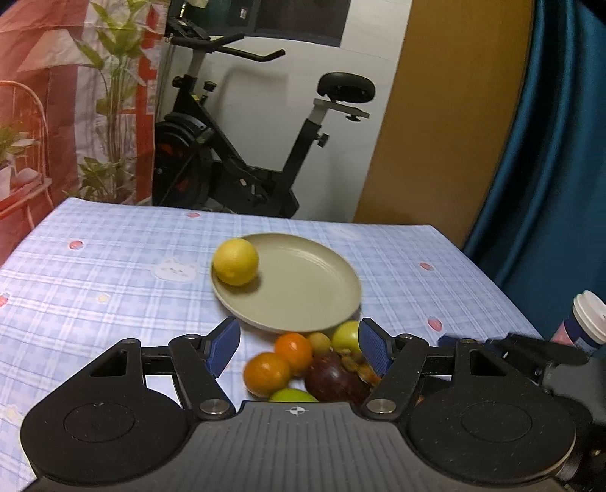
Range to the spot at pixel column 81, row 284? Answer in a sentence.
The distance between the lens and the spot at pixel column 81, row 284 is 286 mm.
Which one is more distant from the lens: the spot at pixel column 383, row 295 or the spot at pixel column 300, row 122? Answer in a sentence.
Seen from the camera, of the spot at pixel column 383, row 295 and the spot at pixel column 300, row 122 the further one is the spot at pixel column 300, row 122.
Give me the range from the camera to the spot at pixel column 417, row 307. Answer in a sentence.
In this image, the depth of the spot at pixel column 417, row 307 is roughly 384 mm.
